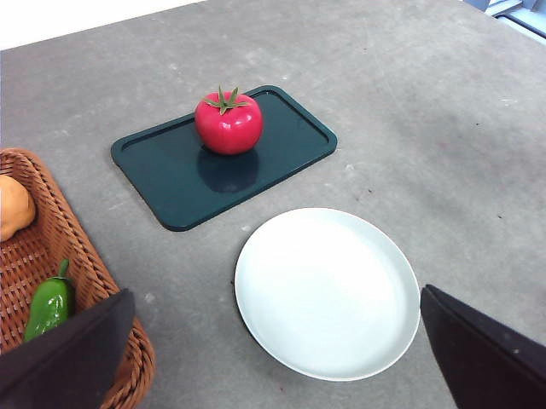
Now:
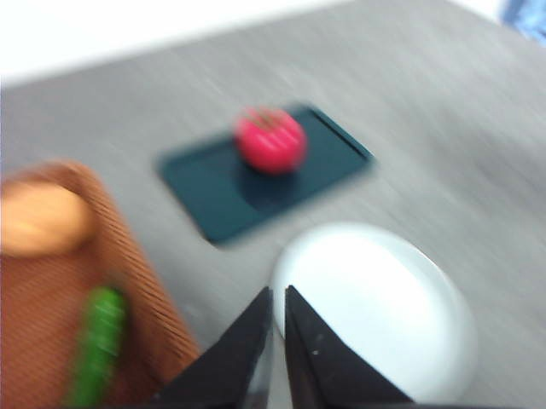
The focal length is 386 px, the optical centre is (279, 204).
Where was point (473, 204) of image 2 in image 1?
[435, 185]
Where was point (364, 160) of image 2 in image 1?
[327, 141]
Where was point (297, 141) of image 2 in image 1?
[256, 121]
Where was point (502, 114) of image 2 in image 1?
[465, 95]
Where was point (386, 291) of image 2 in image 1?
[350, 274]
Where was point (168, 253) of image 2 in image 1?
[124, 242]
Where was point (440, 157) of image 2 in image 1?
[404, 138]
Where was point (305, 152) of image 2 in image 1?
[269, 135]
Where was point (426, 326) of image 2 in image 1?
[388, 307]
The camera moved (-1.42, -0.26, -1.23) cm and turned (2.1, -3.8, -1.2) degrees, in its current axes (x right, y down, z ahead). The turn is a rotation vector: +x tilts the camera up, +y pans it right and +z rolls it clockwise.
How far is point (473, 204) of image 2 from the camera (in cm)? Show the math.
Same point in image 1: (435, 185)
Lens distortion: small
Without the rotation = (435, 185) rotated by (-2.1, 3.8, 1.2) degrees = (466, 202)
Shift in x = 466 - 473 = -7 px, too small to triangulate
Estimated depth: about 51.2 cm
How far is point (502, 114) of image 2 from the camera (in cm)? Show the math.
Same point in image 1: (465, 95)
Lens distortion: small
Without the rotation = (465, 95) rotated by (-2.1, 3.8, 1.2) degrees = (498, 111)
Shift in x = 498 - 502 = -4 px, too small to triangulate
Estimated depth: about 65.8 cm
